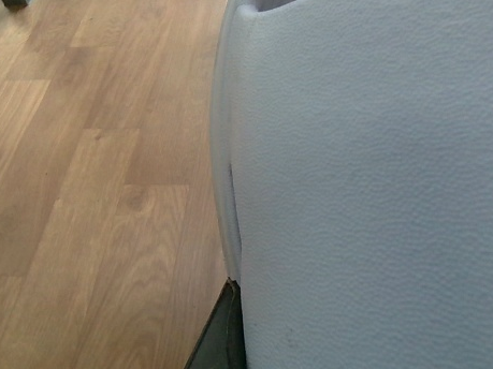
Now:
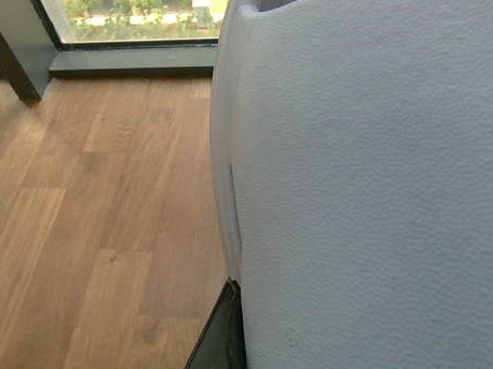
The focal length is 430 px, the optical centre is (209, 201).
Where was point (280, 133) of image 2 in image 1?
moved
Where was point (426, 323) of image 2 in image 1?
moved
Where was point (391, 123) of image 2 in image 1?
moved
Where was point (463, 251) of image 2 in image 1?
moved
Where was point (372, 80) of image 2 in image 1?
moved
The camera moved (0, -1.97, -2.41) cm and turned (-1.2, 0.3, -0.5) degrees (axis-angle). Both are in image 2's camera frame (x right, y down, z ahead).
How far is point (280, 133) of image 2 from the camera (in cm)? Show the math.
Same point in image 1: it moved, so can't triangulate
Estimated depth ≈ 6.9 cm
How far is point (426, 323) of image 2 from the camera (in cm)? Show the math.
Same point in image 1: it moved, so can't triangulate
Estimated depth ≈ 6.0 cm
